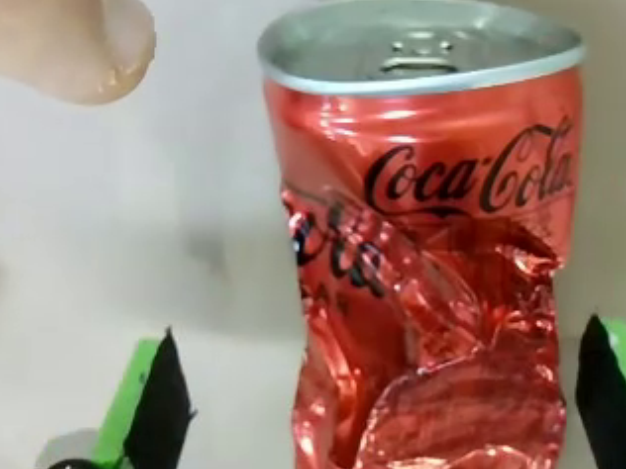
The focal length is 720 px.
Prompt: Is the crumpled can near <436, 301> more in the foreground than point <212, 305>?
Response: Yes.

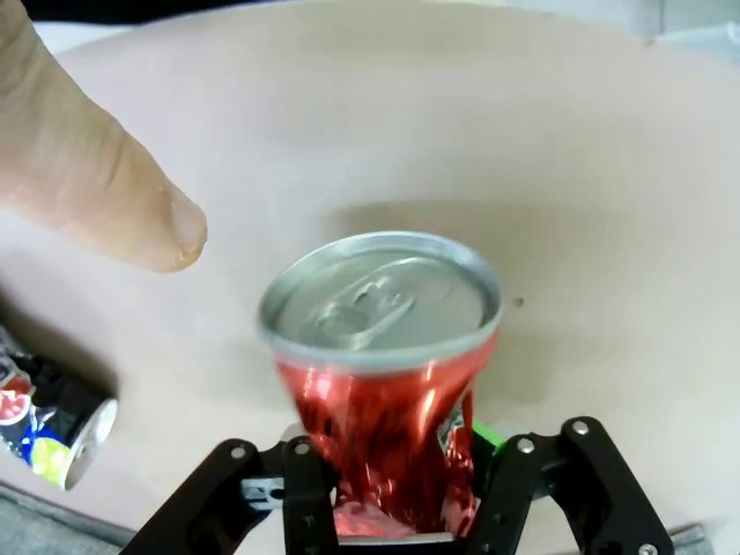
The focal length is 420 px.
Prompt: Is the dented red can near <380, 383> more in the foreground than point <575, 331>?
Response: Yes.

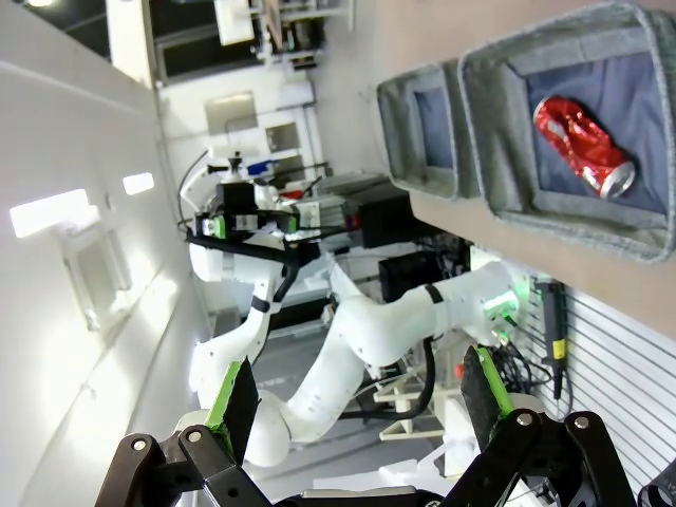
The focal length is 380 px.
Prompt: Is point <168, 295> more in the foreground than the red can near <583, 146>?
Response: No.

